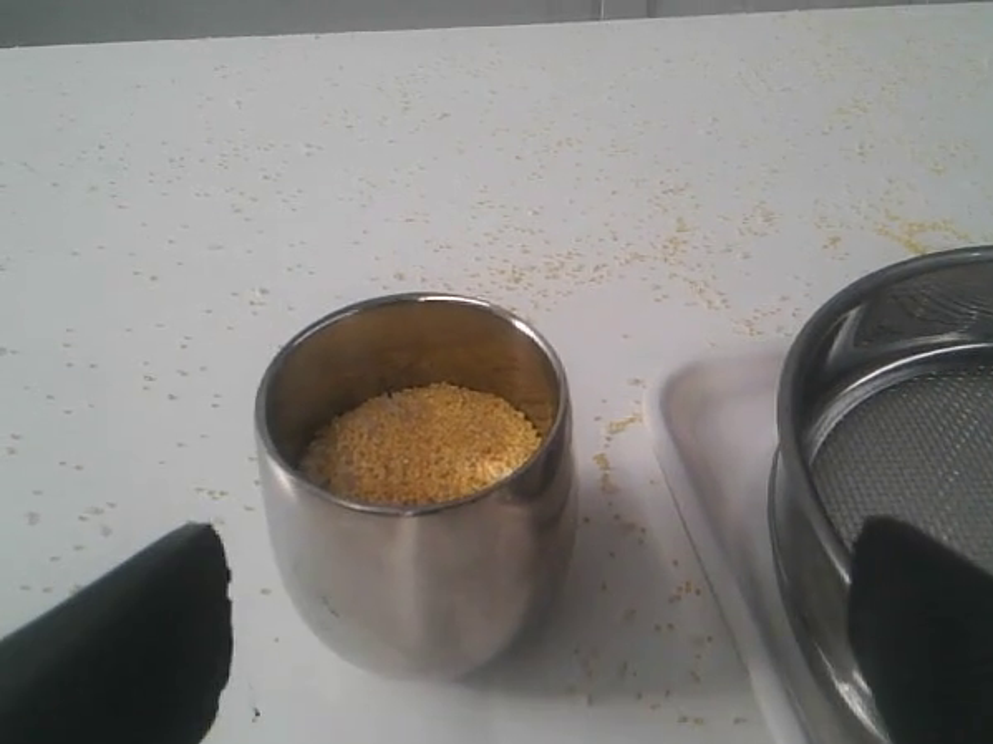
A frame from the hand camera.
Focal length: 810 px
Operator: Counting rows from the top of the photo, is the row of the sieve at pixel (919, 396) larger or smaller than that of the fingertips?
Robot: smaller
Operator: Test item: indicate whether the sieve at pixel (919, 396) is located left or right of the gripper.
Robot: right
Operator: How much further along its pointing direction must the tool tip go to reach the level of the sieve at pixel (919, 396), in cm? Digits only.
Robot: 15.2
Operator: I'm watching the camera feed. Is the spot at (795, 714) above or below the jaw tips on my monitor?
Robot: below
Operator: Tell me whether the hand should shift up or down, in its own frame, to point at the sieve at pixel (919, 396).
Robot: down
